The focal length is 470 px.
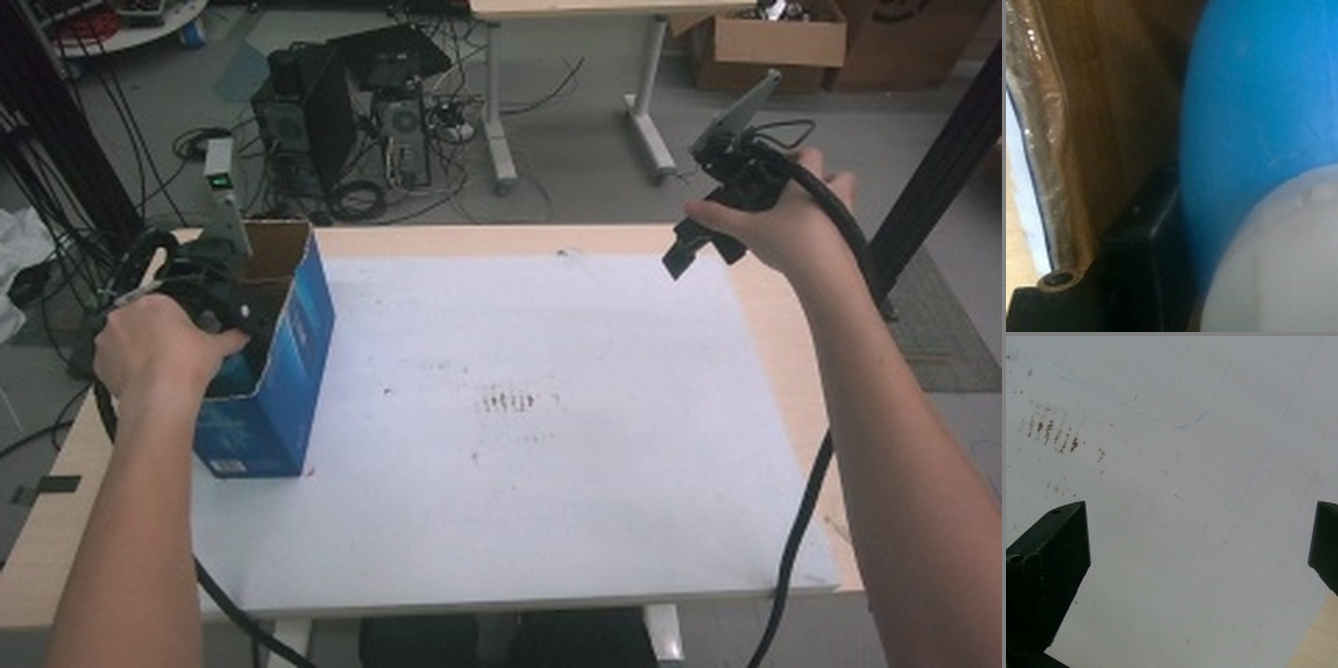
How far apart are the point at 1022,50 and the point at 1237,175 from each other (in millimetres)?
37

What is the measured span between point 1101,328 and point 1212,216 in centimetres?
2.4

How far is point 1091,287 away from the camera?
2.84 inches

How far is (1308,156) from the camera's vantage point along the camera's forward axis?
0.069 metres

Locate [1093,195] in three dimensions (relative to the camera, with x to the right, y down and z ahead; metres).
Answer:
(-0.012, 0.005, 0.077)

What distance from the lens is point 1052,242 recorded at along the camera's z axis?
0.245 ft

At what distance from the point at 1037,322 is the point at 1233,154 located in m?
0.036

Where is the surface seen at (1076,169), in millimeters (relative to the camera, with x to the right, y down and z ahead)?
(-15, 1, 81)

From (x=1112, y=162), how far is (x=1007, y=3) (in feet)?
0.092

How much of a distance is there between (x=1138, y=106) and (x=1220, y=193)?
0.029 meters

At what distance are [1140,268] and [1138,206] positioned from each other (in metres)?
0.013

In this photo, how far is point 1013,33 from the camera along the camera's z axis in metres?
0.077

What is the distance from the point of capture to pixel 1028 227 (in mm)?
307

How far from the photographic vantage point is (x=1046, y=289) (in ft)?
0.241

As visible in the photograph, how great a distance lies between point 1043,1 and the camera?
0.081 m

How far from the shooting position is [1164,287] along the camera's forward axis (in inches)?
3.09

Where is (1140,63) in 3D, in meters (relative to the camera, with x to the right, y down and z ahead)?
(-0.007, -0.025, 0.118)

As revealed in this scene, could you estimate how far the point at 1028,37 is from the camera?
78mm
